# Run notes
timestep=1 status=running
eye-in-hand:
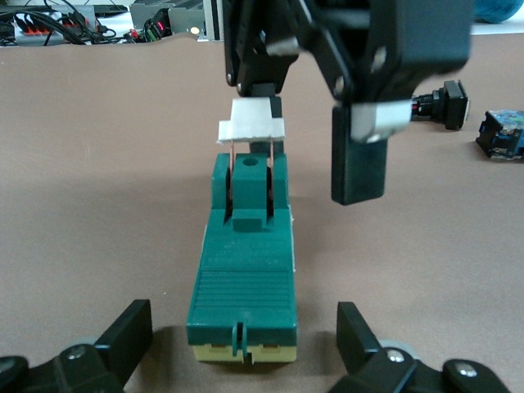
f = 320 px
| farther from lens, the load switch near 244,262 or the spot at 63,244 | spot at 63,244 |
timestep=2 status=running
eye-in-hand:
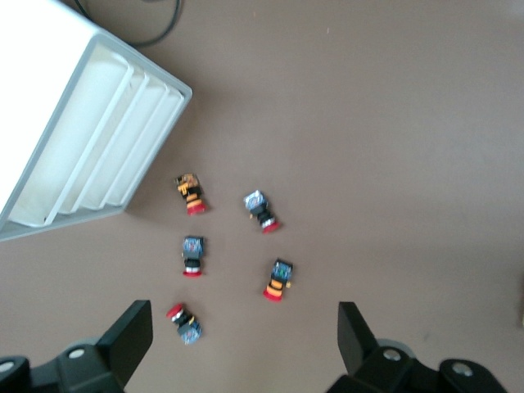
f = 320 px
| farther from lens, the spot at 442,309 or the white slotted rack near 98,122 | spot at 442,309 |
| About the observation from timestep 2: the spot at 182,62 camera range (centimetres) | 61.4 |
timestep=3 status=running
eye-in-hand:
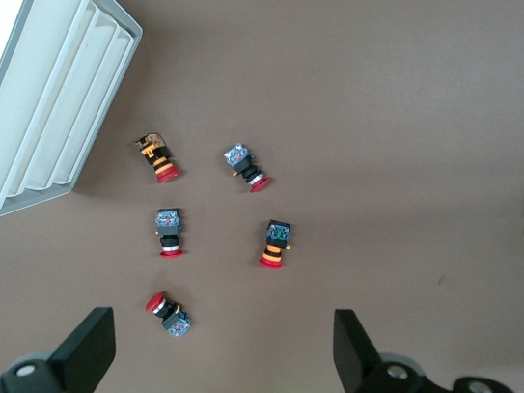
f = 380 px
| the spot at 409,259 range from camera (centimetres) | 65.9 |
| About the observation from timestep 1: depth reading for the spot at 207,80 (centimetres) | 44.2 |
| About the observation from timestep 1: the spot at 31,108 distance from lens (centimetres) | 37.7 |
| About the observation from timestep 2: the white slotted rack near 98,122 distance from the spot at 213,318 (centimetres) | 43.8 |
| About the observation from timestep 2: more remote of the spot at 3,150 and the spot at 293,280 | spot at 293,280 |
